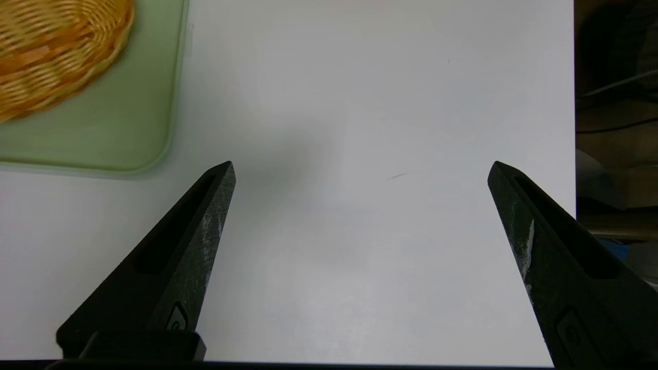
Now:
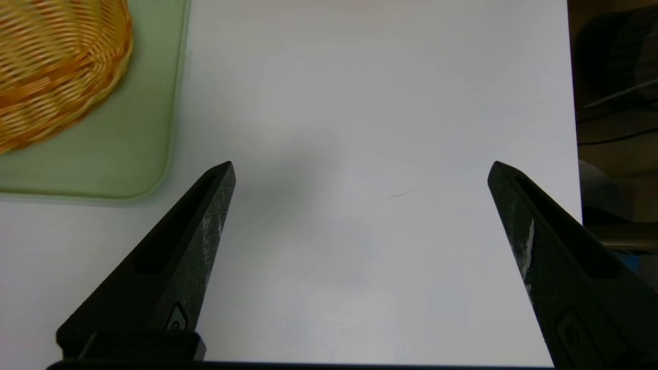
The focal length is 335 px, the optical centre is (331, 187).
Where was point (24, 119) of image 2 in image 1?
[24, 88]
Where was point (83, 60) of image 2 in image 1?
[82, 29]
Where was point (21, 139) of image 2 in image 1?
[21, 108]
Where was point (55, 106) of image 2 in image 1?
[55, 75]
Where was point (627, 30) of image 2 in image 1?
[632, 18]
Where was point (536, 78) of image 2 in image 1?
[539, 63]
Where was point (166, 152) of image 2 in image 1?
[167, 126]
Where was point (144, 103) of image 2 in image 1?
[145, 76]
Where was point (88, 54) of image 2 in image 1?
[88, 24]
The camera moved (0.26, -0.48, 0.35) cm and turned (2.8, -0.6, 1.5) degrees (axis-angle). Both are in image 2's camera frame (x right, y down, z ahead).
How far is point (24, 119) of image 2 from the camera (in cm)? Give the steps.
Match in image 1: (24, 88)
Lens distortion: small
Without the rotation = (24, 88) rotated by (-2.8, 0.6, -1.5) degrees = (32, 114)
Parallax in x = 32 - 24 = 8 px, too small to triangulate
Estimated depth ≈ 25.3 cm
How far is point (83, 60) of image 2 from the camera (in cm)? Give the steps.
Match in image 1: (82, 29)
Lens distortion: small
Without the rotation = (82, 29) rotated by (-2.8, 0.6, -1.5) degrees = (89, 56)
Parallax in x = 89 - 83 = 6 px, too small to triangulate
Estimated depth ≈ 26.5 cm
